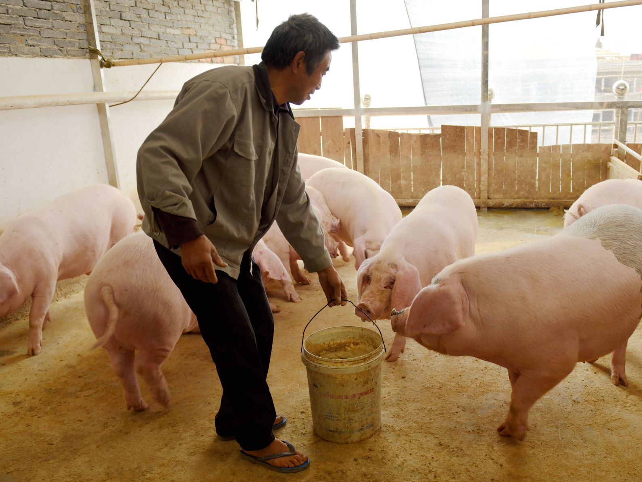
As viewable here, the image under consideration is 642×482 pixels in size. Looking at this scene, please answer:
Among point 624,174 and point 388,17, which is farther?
point 388,17

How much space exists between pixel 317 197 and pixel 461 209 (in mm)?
1741

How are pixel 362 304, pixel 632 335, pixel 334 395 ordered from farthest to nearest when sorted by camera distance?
pixel 632 335 > pixel 362 304 > pixel 334 395

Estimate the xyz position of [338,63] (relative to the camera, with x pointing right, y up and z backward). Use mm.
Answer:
(362, 3680, -10901)

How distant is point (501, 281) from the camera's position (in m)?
2.41

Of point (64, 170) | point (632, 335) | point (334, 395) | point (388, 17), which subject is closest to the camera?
point (334, 395)

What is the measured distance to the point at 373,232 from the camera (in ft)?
15.4

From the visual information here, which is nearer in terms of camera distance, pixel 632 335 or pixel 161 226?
pixel 161 226

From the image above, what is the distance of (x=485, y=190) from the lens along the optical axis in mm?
8105

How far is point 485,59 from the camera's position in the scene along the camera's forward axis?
294 inches

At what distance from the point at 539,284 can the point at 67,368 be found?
132 inches

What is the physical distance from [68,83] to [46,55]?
1.14 feet

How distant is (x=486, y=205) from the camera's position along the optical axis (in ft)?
26.8

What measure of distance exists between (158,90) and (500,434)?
6141 mm

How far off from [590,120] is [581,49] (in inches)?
49.1

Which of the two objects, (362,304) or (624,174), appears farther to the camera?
(624,174)

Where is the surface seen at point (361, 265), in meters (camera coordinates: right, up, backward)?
(0.26, -0.16, -3.35)

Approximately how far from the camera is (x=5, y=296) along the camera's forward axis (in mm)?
4199

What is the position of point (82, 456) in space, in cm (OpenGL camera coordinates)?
(-126, -114, -285)

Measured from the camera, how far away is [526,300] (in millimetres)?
2347

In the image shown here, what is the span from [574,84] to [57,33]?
742cm

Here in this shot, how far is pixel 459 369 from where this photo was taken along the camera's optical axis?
342cm

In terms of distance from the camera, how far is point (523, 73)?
8.28 metres
